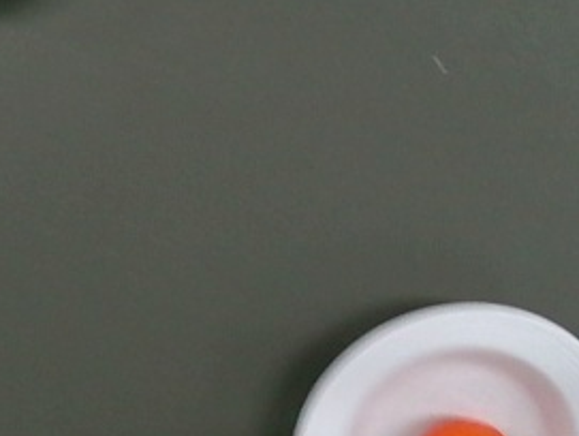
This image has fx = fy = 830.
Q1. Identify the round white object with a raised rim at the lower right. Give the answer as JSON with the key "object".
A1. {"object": "plate"}

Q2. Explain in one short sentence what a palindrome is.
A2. A palindrome is a word or phrase that reads the same forwards and backwards.

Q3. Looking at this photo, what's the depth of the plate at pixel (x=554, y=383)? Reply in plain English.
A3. 56.9 cm from the camera.

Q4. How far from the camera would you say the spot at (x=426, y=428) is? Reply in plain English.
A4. 58.2 cm.

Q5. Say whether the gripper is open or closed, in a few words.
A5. Can't tell; no gripper visible.

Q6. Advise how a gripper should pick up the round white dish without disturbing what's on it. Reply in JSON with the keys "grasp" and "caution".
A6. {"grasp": "pinch the rim gently from the side", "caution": "keep it level so the orange item doesn't slide or roll off"}

